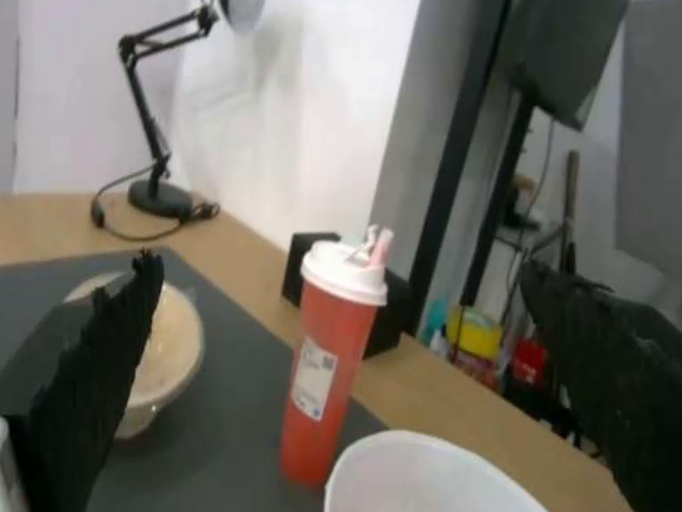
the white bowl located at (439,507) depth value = 42.4 centimetres
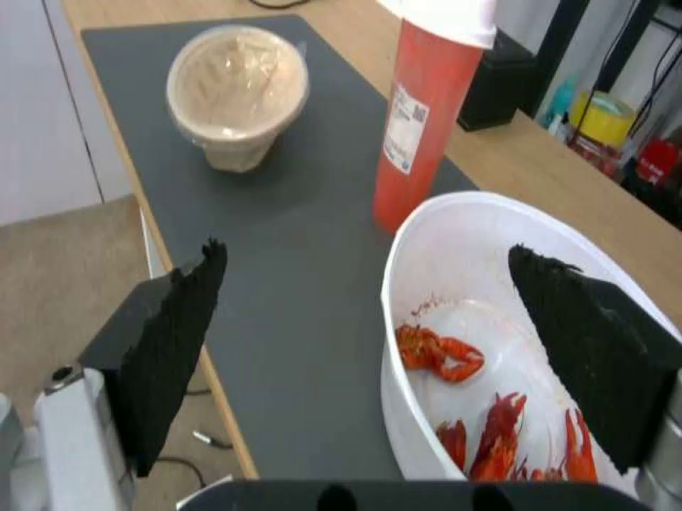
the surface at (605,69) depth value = 108.5 centimetres
